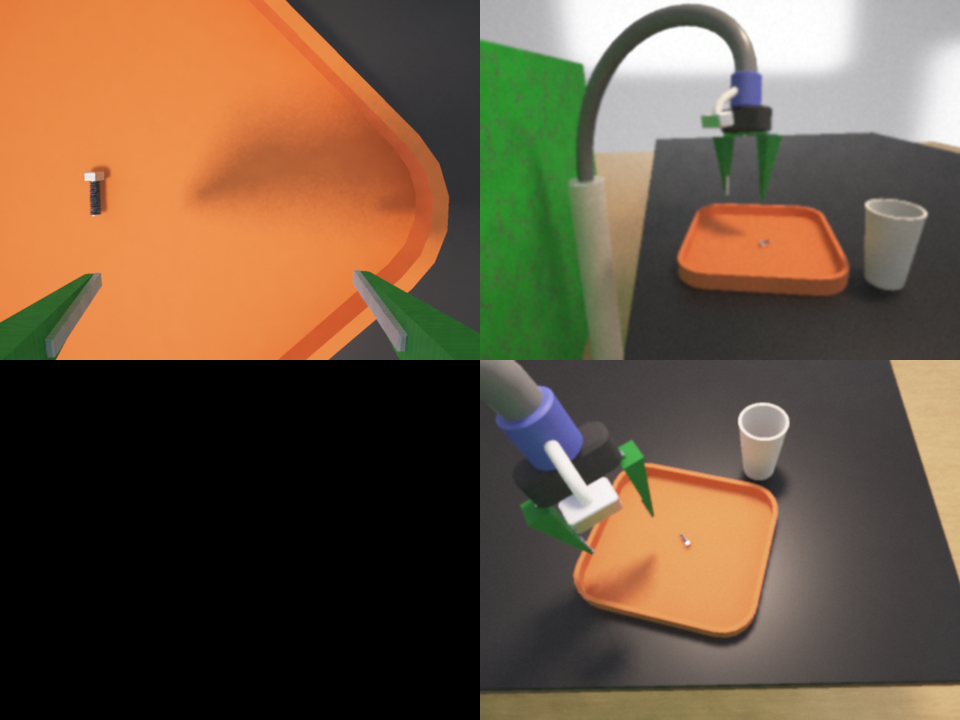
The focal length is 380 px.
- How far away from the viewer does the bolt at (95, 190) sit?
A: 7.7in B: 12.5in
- A: 7.7in
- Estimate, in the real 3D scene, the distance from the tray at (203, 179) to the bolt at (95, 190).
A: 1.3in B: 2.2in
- B: 2.2in
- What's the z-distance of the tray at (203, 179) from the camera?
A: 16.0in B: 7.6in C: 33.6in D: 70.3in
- B: 7.6in
